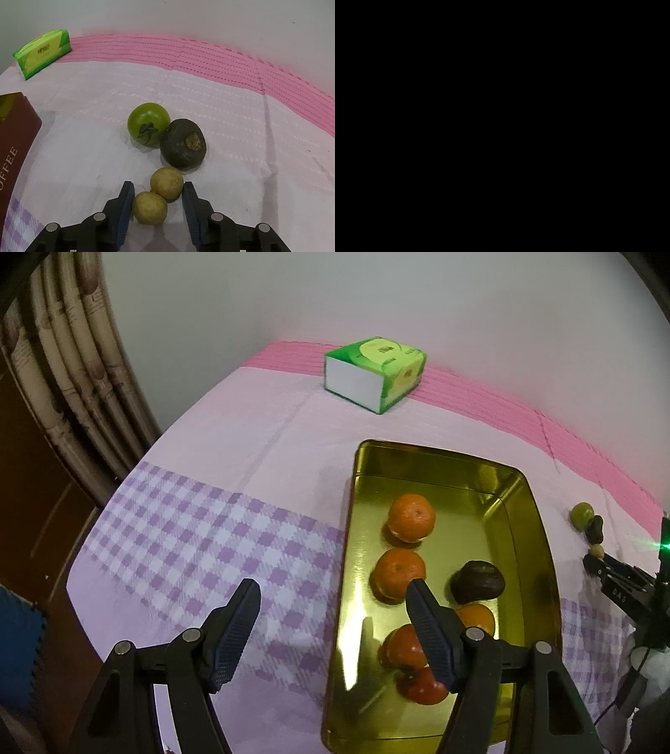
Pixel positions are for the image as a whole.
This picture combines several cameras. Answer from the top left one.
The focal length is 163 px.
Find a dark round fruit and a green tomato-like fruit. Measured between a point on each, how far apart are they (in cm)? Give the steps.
Dark round fruit: at (183, 143), depth ≈ 12.4 cm
Green tomato-like fruit: at (149, 123), depth ≈ 13.1 cm
Difference across the image ≈ 3.1 cm
Depth difference = 13.1 − 12.4 = 0.7 cm
Straight-line distance = √(difference across the image² + depth difference²) = √(3.1² + 0.7²) = 3.2 cm
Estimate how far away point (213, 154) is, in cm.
14.8
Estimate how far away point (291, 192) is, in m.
0.119
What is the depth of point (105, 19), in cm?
30.9
